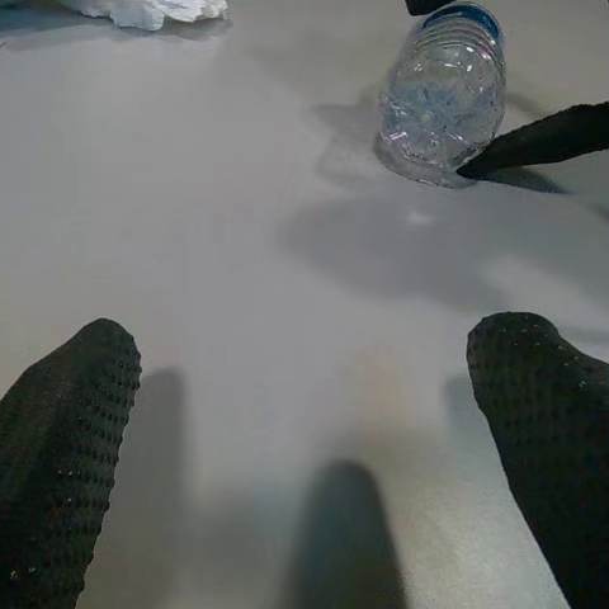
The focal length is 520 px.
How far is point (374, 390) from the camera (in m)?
0.134
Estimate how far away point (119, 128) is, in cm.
20.8
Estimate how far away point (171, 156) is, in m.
0.199
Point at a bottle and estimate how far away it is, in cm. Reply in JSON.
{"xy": [444, 94], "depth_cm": 20.4}
